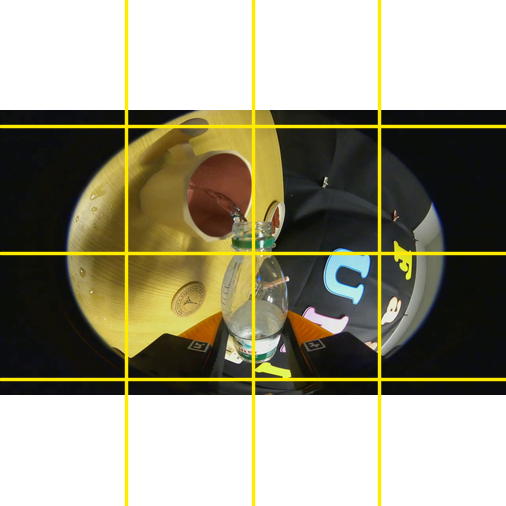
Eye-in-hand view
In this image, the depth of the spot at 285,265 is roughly 654mm.
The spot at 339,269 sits 580mm from the camera.
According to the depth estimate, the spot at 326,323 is 500mm from the camera.
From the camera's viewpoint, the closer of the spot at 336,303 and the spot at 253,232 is the spot at 253,232.
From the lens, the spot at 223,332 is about 93mm away.
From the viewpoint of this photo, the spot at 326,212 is 748mm away.
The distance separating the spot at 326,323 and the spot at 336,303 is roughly 131mm.
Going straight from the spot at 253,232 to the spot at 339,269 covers 672mm.
